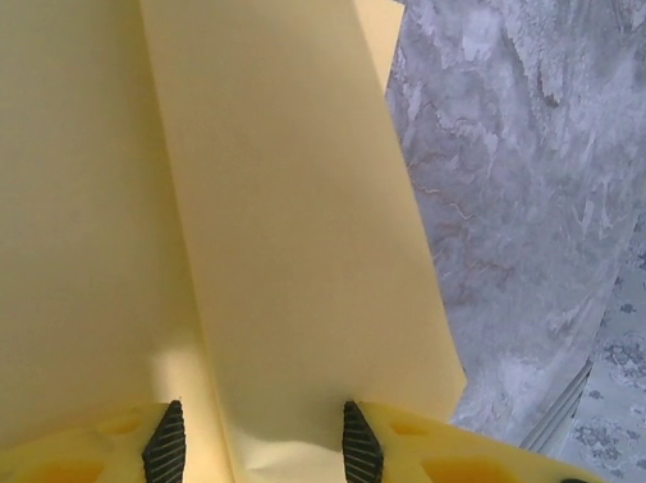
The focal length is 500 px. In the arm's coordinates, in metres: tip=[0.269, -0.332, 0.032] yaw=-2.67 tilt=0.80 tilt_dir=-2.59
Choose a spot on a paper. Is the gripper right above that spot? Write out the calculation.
Paper: pixel (276, 189)
Going straight down, the gripper lands at: (208, 390)
Error right in the picture ≈ 0.018 m
Error up in the picture ≈ 0.039 m
Picture right, in the arm's axes = (cos(yaw), sin(yaw)) = (cos(-2.67), sin(-2.67)) = (-0.891, -0.454)
Picture up, in the arm's axes = (-sin(yaw), cos(yaw)) = (0.454, -0.891)
Move = error right × picture right + error up × picture up = 0.018 × (-0.891, -0.454) + 0.039 × (0.454, -0.891) = (0.002, -0.043) m
Target = tip + move = (0.269, -0.332) + (0.002, -0.043) = (0.271, -0.375) m
Length of the move = √(0.002² + (-0.043)²) = 0.043 m
Lined up (within 0.02 m)? 0.043 ≥ 0.02, so no
